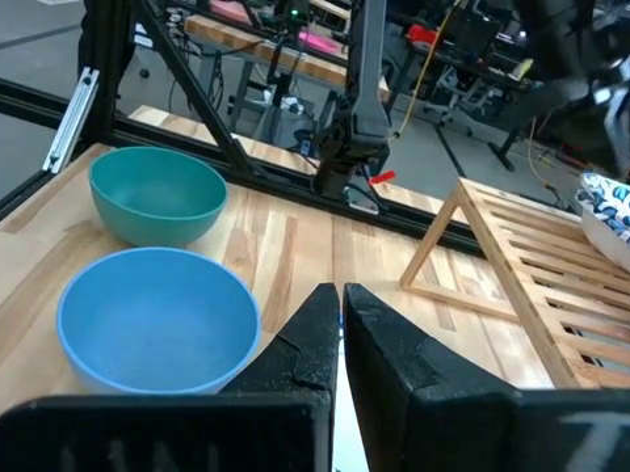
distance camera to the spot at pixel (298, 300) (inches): 20
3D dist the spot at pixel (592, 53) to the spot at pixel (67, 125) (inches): 24
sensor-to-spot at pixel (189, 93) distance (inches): 24
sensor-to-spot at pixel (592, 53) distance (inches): 15
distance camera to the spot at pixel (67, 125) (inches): 22
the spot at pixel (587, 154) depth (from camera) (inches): 16
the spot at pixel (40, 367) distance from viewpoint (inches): 13
